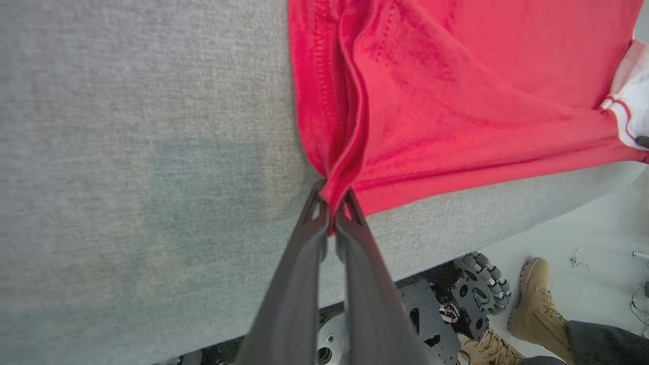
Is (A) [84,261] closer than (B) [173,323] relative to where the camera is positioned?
Yes

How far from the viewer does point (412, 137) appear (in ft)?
0.416

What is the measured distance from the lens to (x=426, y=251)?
0.163 meters

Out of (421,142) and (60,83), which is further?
(421,142)

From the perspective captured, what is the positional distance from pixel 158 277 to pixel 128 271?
0.036 feet

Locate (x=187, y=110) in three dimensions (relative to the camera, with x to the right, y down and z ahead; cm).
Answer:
(-4.9, -2.2, 8.7)

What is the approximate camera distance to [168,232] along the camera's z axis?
0.307 feet

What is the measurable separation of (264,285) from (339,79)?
10.1cm

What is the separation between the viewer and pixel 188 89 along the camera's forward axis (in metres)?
0.086

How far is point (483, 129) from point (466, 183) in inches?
1.39

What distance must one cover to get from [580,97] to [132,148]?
1.003ft

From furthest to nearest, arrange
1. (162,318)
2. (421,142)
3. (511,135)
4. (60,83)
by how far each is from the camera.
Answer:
(511,135) → (421,142) → (162,318) → (60,83)

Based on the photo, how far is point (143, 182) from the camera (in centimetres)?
8.6

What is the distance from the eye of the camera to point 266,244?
0.366 feet

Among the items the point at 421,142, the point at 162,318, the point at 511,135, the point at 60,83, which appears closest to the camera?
the point at 60,83

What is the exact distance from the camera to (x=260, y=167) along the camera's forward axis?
4.02 inches

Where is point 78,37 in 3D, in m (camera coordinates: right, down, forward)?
(-0.076, -0.042, 0.071)

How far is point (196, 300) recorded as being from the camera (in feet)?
0.347

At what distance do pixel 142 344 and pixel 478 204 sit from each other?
20.8cm

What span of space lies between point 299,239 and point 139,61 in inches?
3.08

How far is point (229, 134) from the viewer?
95 millimetres

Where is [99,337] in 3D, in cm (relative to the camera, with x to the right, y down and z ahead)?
(-9.1, 6.7, 9.4)
